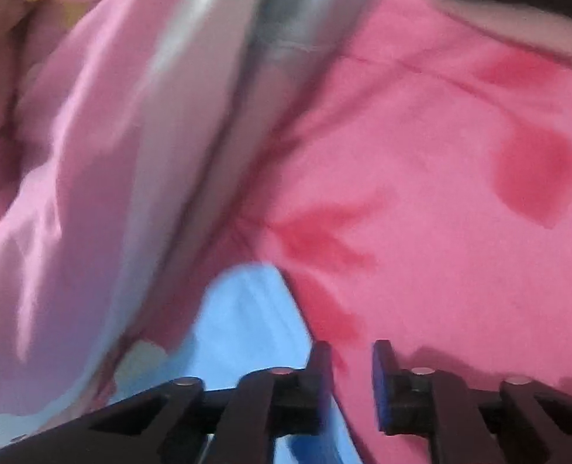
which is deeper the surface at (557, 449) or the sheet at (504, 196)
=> the sheet at (504, 196)
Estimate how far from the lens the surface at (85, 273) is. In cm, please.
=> around 22.5 cm
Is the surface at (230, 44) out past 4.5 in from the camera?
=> yes
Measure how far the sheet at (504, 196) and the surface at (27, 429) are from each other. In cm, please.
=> around 35.6 cm
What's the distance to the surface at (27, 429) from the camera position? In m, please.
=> around 0.274 m
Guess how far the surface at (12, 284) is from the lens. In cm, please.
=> around 21.0 cm
